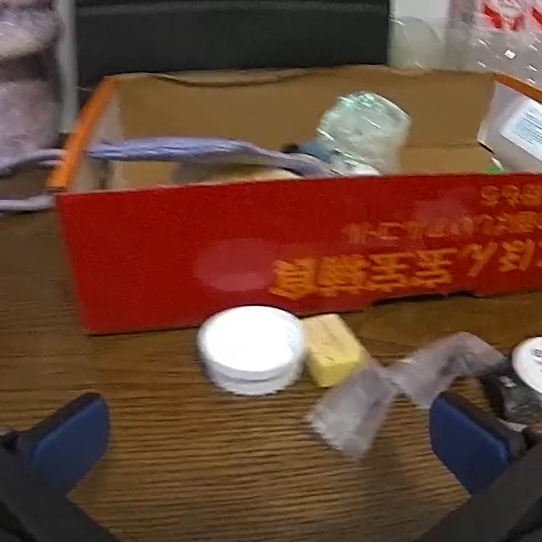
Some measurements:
If you average the pixel positions of the white ridged cap at <251, 348> and the yellow block at <335, 350>, is the result to the right or left of the yellow block at <335, 350>?
left
With x increasing rightward in the image, would sorting the list [the white ridged cap at <251, 348>, the yellow block at <335, 350>] by ascending x leave it unchanged?
yes
